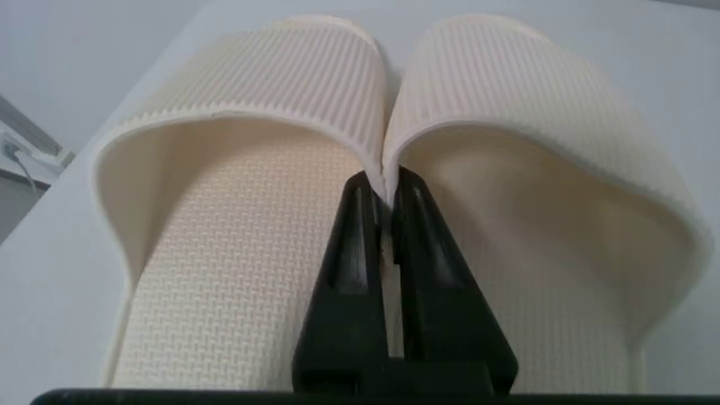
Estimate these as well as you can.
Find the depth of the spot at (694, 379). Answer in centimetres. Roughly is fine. 12 cm
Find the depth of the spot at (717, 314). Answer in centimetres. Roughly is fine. 13 cm
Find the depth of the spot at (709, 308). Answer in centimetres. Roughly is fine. 13 cm
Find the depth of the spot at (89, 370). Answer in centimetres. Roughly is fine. 12 cm
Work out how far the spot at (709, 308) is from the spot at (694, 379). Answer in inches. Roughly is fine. 1 in
